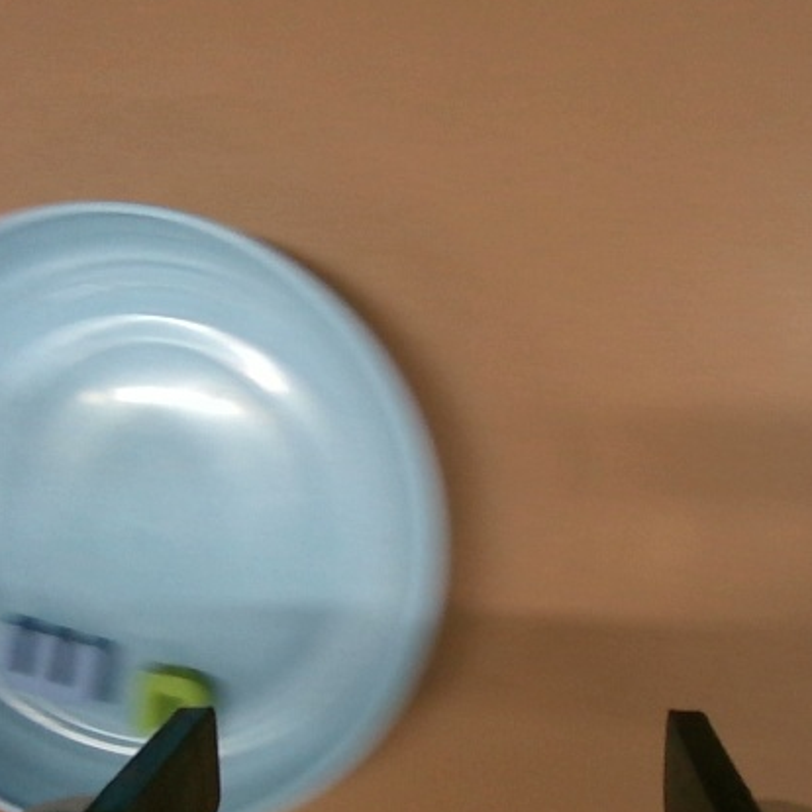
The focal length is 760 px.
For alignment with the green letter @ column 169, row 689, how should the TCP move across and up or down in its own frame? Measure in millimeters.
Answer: left 97 mm, down 21 mm
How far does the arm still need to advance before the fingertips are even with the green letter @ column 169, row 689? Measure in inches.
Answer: ~3.4 in
